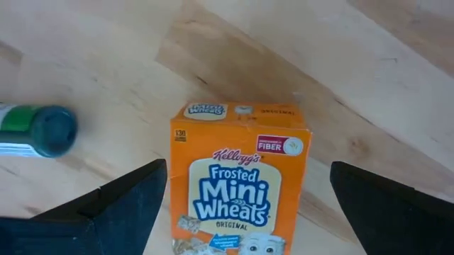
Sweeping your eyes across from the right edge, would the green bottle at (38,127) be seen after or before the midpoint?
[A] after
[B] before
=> A
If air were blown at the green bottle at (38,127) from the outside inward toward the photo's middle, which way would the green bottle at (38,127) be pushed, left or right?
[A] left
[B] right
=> B
